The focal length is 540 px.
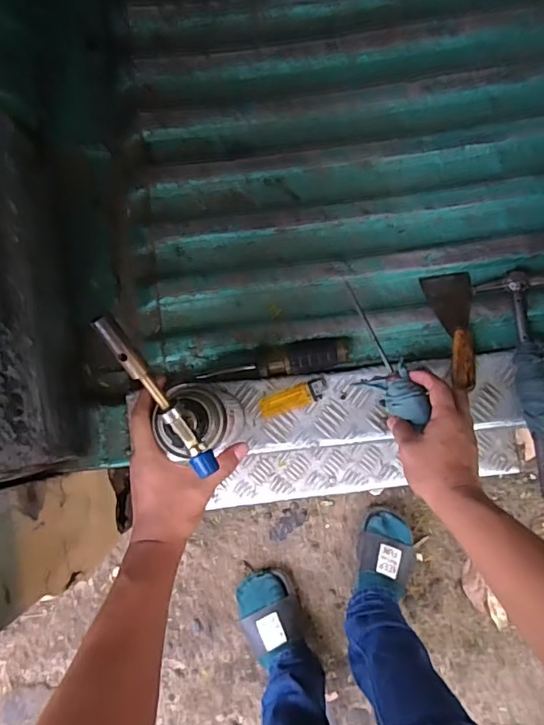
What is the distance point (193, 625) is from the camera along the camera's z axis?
1.053 meters

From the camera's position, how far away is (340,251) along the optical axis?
2.174 ft

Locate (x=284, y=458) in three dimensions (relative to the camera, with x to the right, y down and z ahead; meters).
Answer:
(0.020, 0.157, 0.880)

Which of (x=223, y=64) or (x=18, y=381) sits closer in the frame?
(x=18, y=381)

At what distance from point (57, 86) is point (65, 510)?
50.1 cm

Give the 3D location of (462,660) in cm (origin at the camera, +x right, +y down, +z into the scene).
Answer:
(36.9, 57.6, 104.7)

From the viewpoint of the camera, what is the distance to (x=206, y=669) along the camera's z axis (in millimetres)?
1047

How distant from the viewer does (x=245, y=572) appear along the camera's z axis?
1.068 meters

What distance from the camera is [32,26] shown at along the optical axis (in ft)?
2.069

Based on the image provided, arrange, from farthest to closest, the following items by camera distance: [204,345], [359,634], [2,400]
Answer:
[359,634]
[204,345]
[2,400]

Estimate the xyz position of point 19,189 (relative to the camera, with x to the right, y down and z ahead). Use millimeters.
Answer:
(-261, -178, 558)

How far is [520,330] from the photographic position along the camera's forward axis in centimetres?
62.1

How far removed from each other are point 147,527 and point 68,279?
0.319 metres

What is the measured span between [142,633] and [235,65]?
2.090 feet

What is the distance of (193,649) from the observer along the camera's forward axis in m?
1.049

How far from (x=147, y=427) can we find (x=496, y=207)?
487 mm

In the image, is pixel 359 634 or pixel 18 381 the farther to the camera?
pixel 359 634

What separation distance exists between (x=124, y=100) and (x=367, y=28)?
0.315 metres

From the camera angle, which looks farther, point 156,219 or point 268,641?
point 268,641

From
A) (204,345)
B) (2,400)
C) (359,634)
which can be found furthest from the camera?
(359,634)

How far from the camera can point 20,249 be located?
54.0cm

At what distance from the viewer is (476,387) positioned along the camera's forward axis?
0.629 meters

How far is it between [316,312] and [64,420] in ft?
1.012
